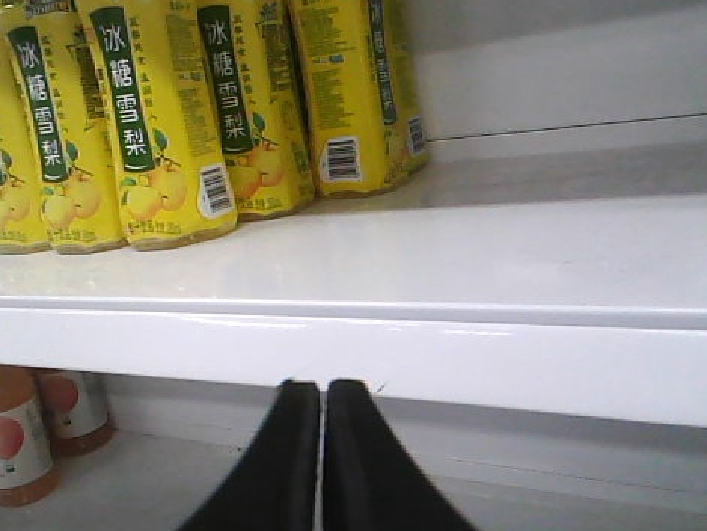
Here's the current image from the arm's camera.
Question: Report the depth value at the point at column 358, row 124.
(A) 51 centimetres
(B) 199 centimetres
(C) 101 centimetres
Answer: (A)

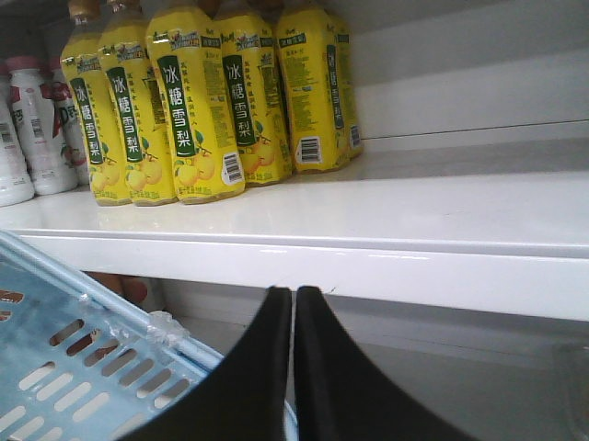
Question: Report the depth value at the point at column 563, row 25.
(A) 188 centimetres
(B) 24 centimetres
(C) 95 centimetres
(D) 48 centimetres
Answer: (D)

